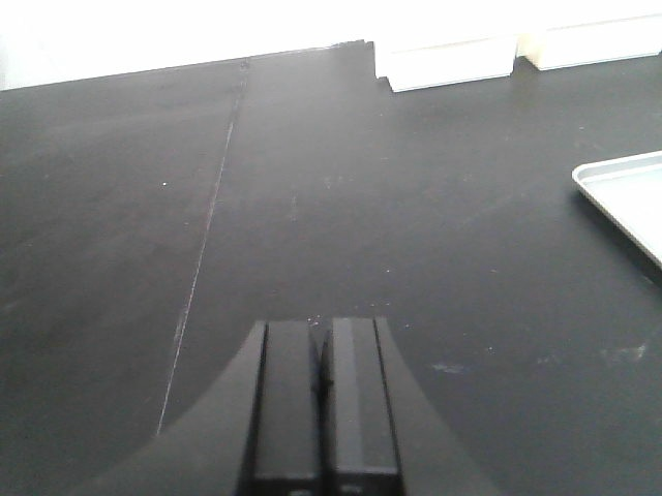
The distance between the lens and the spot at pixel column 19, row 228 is 0.443 m.
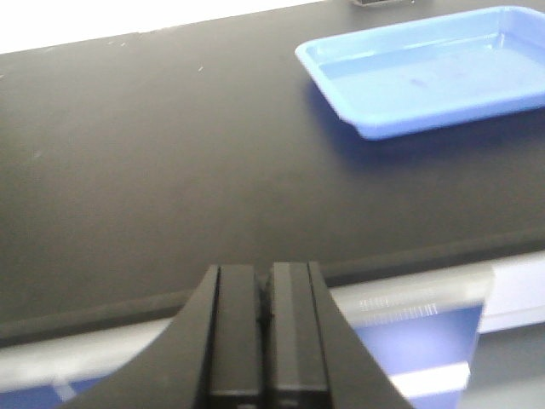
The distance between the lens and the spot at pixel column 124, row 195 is 0.378 m.
